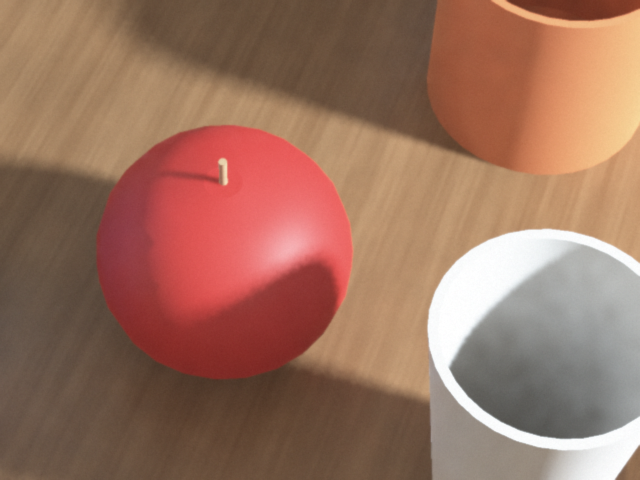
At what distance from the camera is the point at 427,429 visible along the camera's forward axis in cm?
53.5

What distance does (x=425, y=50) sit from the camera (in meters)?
0.628

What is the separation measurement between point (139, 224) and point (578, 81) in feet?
0.530

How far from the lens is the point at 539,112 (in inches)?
22.32

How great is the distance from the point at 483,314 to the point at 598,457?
65 mm

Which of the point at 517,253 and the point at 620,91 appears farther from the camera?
the point at 620,91

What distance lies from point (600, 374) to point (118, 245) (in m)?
0.151

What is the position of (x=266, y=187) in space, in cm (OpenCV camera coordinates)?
(-1.6, -1.6, 49.6)

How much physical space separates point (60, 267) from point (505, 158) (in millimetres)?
165

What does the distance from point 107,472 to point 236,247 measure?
0.091m

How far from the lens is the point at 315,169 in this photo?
20.26 inches

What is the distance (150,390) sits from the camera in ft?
1.769

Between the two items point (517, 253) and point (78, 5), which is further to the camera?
point (78, 5)

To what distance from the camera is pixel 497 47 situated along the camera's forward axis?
0.550 m

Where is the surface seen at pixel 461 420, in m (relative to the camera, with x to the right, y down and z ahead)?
(0.038, 0.048, 0.435)

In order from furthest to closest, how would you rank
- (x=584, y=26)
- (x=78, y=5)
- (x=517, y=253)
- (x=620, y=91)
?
(x=78, y=5)
(x=620, y=91)
(x=584, y=26)
(x=517, y=253)

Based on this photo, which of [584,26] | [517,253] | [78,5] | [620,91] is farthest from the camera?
[78,5]

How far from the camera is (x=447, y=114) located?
599 mm

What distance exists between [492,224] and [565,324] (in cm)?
10.2

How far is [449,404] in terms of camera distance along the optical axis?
1.433ft

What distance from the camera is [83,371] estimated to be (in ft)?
1.779

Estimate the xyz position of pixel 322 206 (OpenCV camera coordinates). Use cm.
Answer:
(0.1, -1.0, 50.5)
